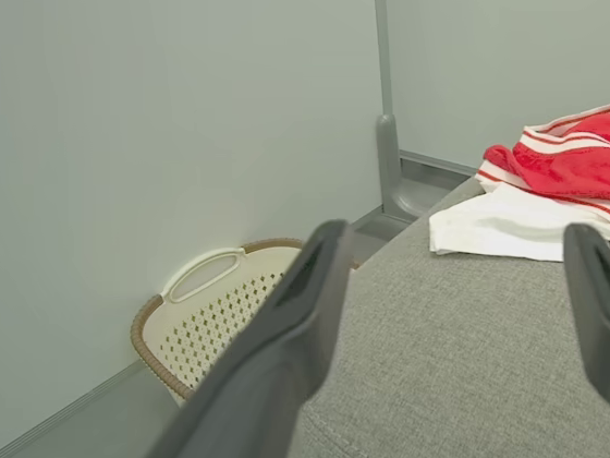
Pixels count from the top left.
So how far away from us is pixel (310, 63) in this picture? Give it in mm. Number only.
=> 737
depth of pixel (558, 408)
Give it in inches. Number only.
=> 9
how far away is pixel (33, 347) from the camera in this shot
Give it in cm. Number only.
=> 61
